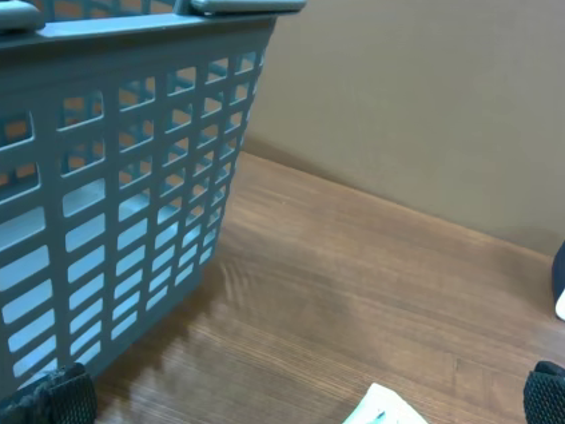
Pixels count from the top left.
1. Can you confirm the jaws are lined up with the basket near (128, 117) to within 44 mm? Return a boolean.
false
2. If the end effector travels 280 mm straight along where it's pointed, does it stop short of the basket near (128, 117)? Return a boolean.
false
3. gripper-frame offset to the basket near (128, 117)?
left by 92 mm; up by 29 mm; forward by 149 mm
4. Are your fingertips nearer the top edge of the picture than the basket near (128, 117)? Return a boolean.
false
